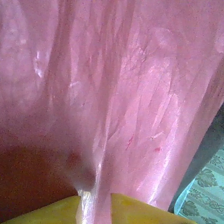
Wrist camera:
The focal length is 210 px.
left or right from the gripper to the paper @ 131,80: right
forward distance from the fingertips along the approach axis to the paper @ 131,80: 27mm
